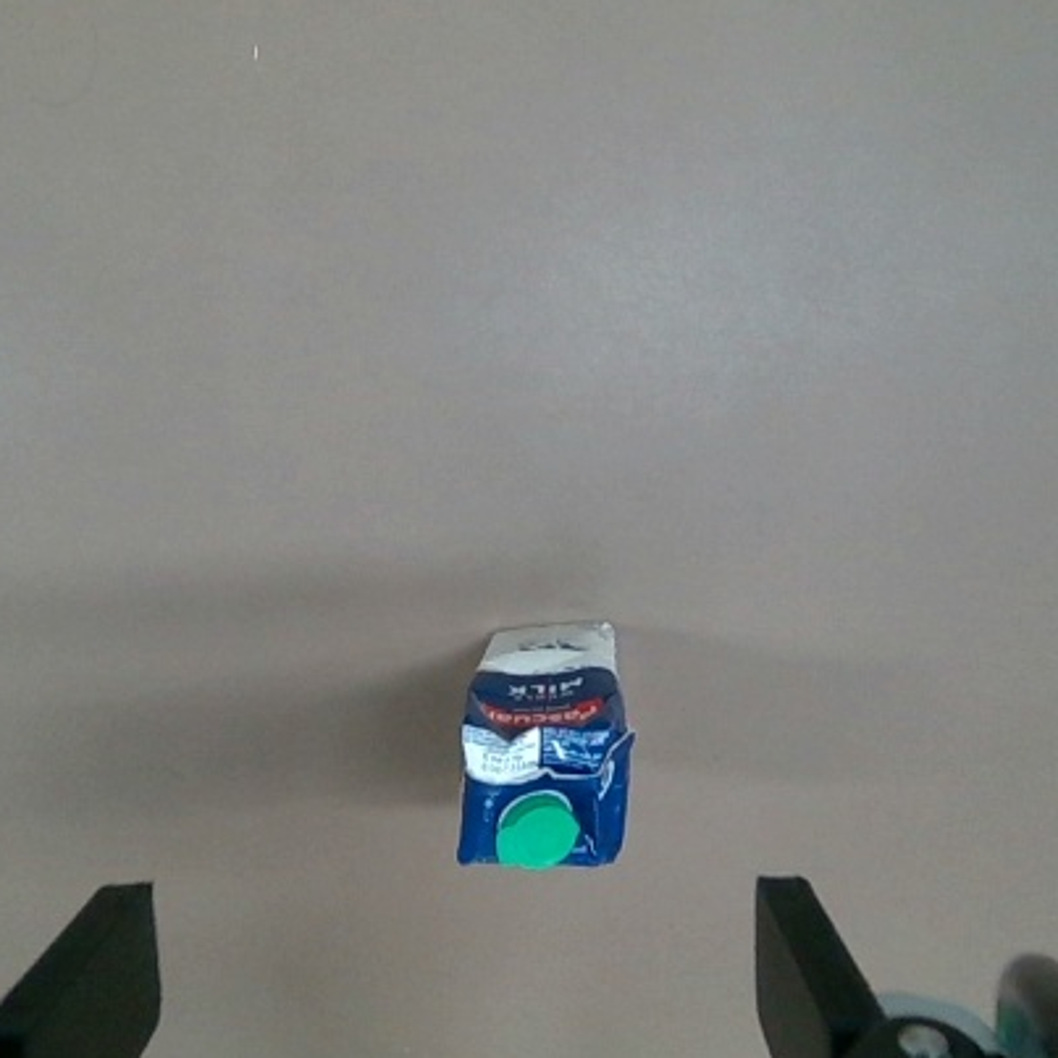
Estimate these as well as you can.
Question: Report the depth value at the green cap.
(A) 9 inches
(B) 16 inches
Answer: B

